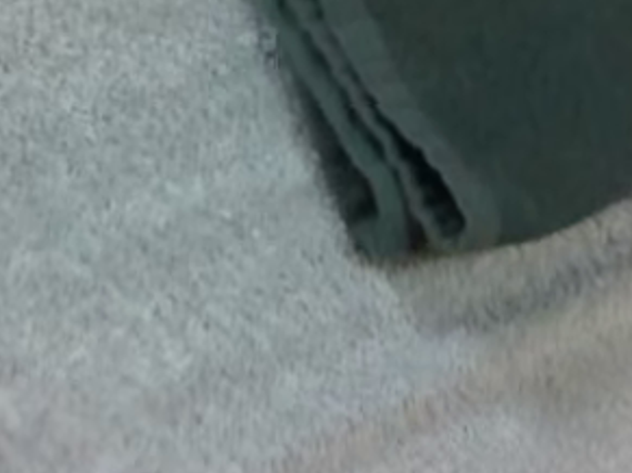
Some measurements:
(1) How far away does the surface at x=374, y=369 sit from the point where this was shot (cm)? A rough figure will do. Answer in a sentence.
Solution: I'd estimate 36 cm.
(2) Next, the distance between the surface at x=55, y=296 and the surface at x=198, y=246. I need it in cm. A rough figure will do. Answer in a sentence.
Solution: I'd say 4 cm.
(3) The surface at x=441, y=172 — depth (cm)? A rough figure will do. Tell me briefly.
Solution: 36 cm or so.
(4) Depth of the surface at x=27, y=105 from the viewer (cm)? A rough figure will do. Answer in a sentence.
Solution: It's roughly 34 cm from the lens.
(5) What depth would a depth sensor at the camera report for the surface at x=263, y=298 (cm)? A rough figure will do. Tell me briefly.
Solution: Around 36 cm.
